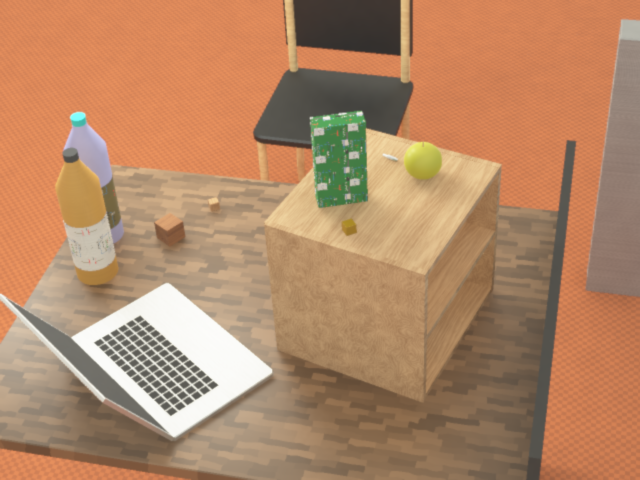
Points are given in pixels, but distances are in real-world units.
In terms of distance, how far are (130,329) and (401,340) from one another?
0.576 metres

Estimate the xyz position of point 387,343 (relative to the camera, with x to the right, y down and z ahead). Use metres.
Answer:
(0.121, 0.186, 2.034)

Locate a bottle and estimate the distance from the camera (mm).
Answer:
[85,221], 2272 mm

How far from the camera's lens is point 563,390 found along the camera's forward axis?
128.12 inches

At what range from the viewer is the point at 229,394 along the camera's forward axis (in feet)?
6.916

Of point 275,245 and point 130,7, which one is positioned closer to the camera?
point 275,245

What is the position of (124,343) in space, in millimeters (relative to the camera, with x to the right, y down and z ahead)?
(-384, 203, 2224)

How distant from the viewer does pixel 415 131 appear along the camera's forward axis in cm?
428.7

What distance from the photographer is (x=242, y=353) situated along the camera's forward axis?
2188 millimetres

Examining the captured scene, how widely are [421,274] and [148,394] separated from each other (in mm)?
588

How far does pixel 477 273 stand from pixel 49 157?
242.3 centimetres

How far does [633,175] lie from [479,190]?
53.07 inches

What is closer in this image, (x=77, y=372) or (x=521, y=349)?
(x=77, y=372)

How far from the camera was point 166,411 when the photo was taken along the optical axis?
2082 millimetres

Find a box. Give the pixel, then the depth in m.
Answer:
(339, 159), 1.973 m

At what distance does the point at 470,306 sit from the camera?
2.257 m

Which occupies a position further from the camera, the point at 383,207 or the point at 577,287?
the point at 577,287

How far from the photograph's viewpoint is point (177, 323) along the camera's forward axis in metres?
2.261

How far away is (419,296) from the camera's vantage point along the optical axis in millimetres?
1920
